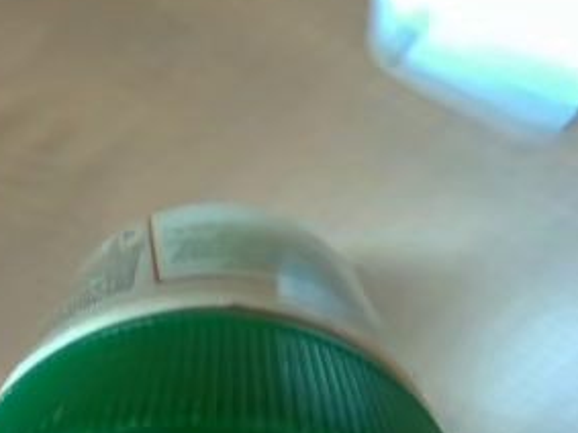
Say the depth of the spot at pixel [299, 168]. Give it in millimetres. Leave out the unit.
302
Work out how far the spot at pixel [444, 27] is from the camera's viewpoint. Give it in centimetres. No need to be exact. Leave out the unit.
27
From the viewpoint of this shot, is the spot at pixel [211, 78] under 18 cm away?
No.
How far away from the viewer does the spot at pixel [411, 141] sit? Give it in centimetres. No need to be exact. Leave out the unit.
29
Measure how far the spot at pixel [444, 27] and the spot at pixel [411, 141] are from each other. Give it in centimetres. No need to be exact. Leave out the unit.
5
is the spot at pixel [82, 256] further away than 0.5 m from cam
No.
